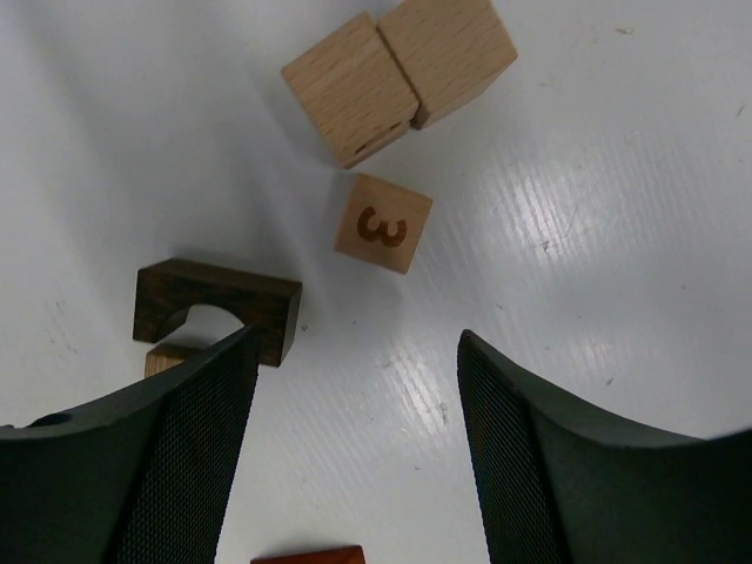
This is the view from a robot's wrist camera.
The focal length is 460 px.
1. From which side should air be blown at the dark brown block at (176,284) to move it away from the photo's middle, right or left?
right
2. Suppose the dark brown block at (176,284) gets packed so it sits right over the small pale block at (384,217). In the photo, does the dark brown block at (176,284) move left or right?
right
